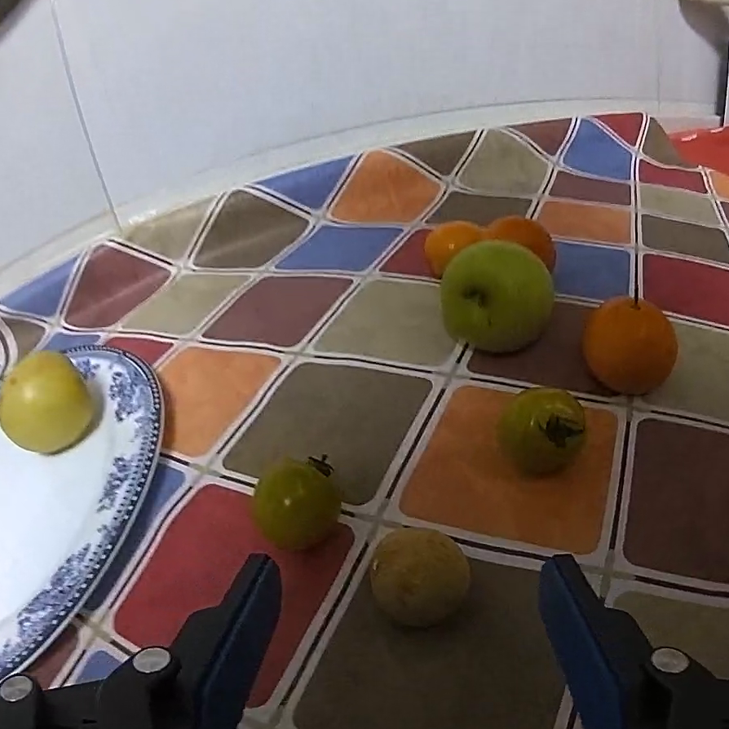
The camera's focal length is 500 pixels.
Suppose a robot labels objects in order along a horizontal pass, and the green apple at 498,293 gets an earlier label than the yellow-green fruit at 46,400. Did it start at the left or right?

right

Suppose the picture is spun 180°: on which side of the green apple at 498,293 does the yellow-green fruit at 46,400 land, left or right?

right

